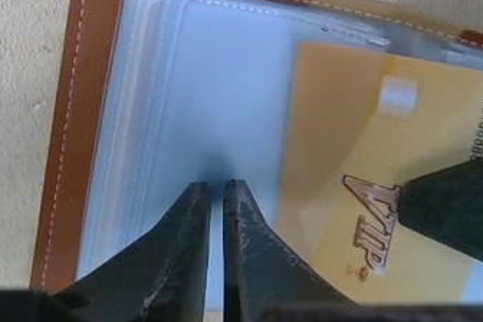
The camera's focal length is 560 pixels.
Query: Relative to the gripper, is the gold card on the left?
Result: No.
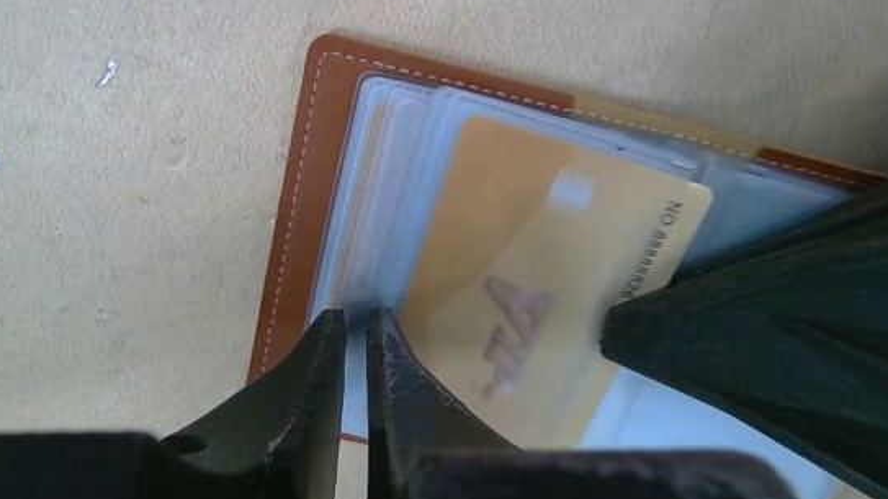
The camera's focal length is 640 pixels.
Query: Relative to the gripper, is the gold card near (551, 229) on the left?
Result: No.
